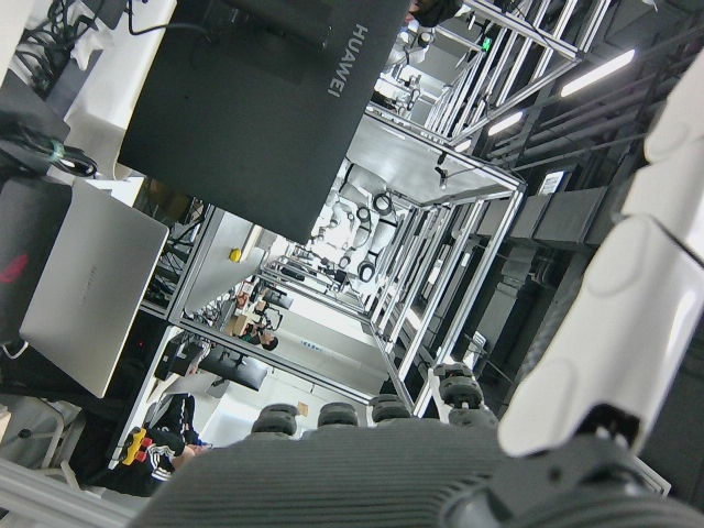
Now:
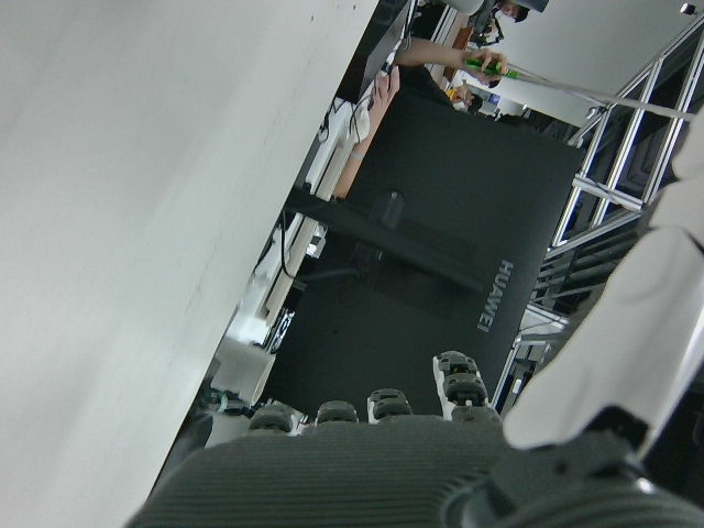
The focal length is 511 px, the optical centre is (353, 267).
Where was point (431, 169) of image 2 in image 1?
out of view
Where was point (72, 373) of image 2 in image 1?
out of view
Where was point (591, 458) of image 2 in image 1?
on the gripper
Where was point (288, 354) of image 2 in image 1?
[142, 123]
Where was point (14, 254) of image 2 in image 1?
out of view
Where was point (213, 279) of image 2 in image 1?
out of view
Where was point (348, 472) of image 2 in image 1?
moved
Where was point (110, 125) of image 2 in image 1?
out of view
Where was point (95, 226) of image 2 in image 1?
out of view
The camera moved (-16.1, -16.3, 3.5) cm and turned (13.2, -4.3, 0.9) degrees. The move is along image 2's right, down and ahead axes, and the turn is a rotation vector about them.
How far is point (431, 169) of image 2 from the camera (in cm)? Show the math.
In image 1: out of view, so can't triangulate
Depth ≈ 81.1 cm
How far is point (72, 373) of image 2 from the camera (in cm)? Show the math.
In image 1: out of view, so can't triangulate
Depth ≈ 29.9 cm
